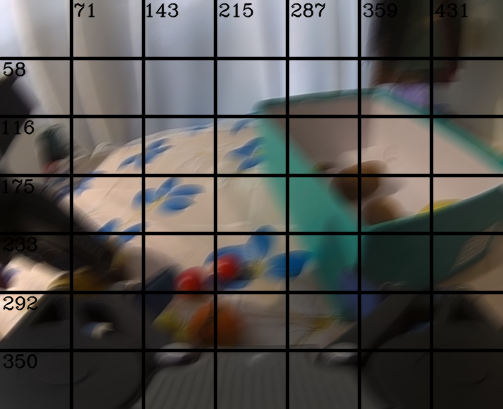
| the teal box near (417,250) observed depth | 7.0in |
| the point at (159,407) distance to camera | 1.5in |
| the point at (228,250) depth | 12.4in |
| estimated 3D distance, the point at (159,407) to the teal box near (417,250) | 7.7in |
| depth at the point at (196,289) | 10.2in |
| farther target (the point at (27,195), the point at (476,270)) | the point at (476,270) |
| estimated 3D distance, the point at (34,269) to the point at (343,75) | 29.1in |
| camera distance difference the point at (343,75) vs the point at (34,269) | 11.7in |
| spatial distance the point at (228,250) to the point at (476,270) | 11.1in |
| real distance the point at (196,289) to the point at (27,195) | 7.0in |
